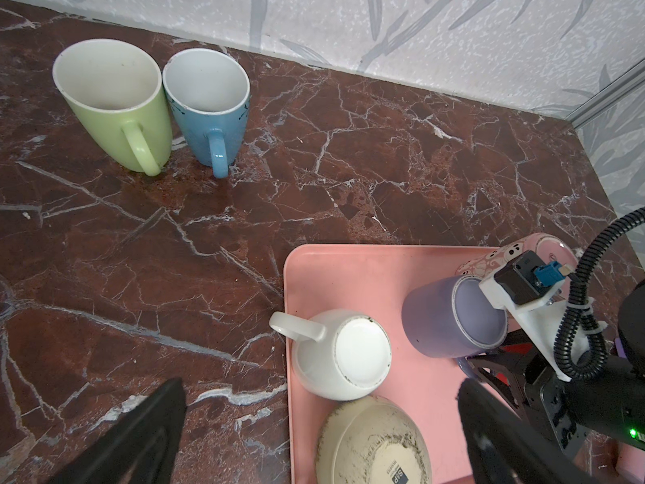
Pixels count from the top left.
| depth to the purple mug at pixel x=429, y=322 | 31.2 cm |
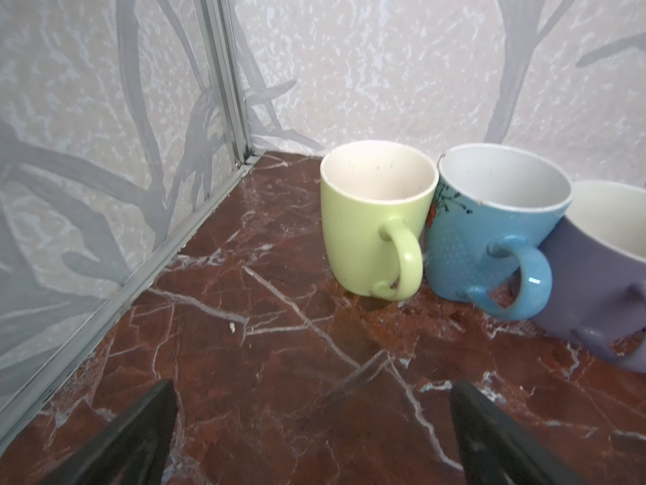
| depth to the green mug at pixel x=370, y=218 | 17.2 cm |
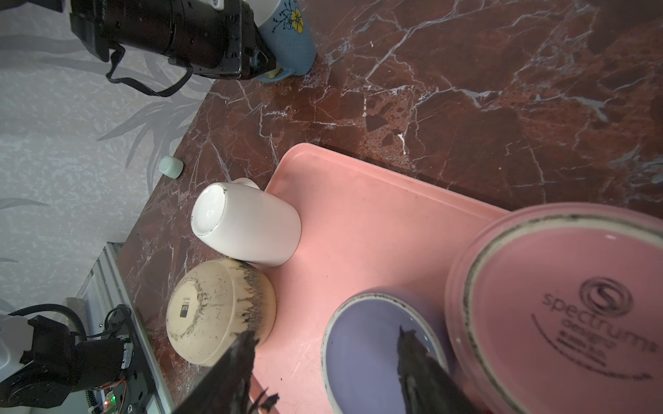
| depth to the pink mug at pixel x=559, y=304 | 8.5 cm |
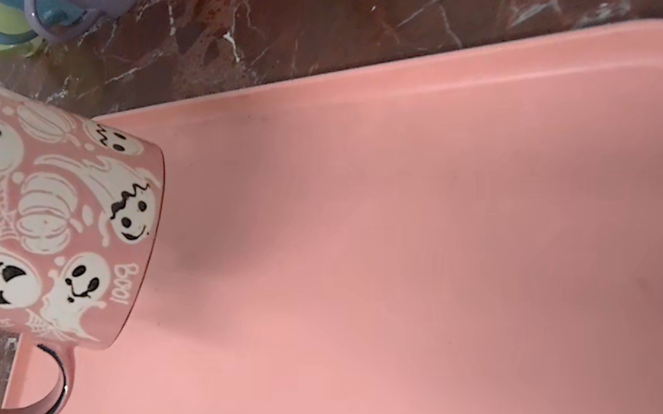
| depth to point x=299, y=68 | 28.7 cm |
